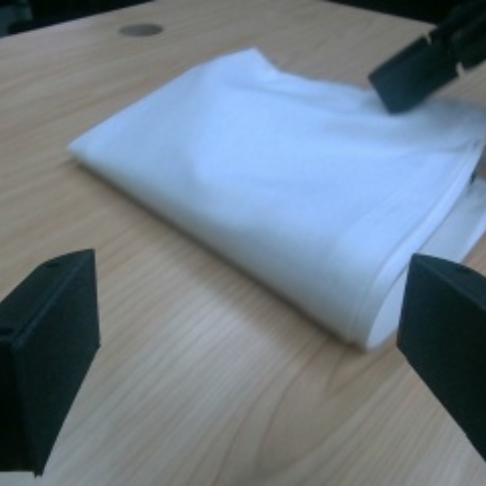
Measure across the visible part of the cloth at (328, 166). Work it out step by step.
Actual span ≈ 19.4 cm
Opposite edges: (187, 73), (464, 257)
Apparent span = √((464 − 187)² + (257 − 73)²) = 333 px
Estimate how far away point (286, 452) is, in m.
0.145
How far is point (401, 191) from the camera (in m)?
0.204
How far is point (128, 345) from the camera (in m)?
0.177
